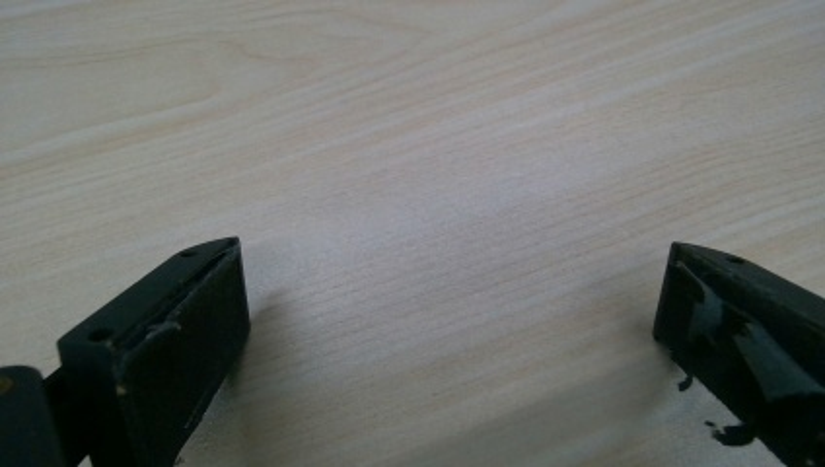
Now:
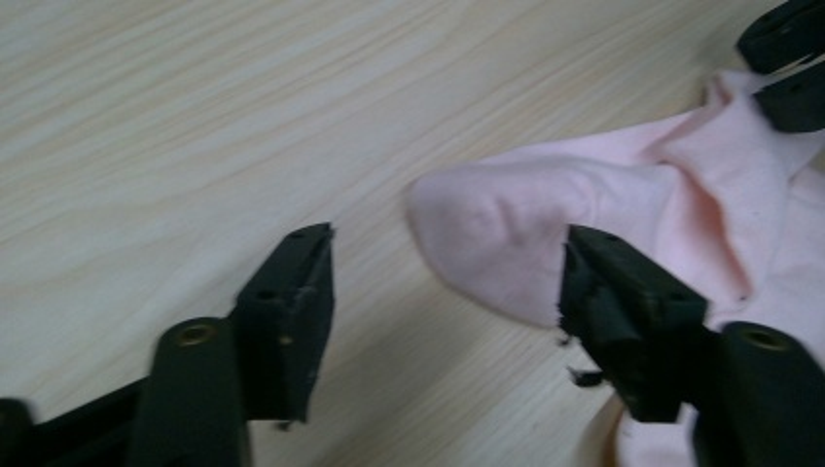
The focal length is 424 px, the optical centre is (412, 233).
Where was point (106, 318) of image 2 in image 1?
[498, 25]
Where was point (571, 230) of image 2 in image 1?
on the gripper
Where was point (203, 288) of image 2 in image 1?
[575, 22]
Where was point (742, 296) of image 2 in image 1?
out of view
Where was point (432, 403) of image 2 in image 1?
[797, 141]
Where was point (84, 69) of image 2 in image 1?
out of view
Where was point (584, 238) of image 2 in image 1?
on the gripper
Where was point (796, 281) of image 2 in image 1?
out of view
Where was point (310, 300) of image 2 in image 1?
on the gripper
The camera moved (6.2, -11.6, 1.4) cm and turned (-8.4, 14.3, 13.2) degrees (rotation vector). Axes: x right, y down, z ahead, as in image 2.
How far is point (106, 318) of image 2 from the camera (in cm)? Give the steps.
Match in image 1: (498, 25)
Lens distortion: small
Corrected for the turn = (498, 25) rotated by (8.4, -14.3, -13.2) degrees = (333, -60)
Disparity in y = -60 - 318 = -378 px
Pixels from centre = -60 - 233 = -293 px
Depth = (focal length × move down - pixels from centre × move ahead) / disparity = (424 × (-11.6) - (-293) × 1.4) / (-378) = (-4918.4 - (-410.2)) / (-378) = -4508.2 / (-378) = 11.9 cm
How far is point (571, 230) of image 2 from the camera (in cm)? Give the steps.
Match in image 1: it moves with the camera, so can't triangulate
Depth ≈ 9.7 cm
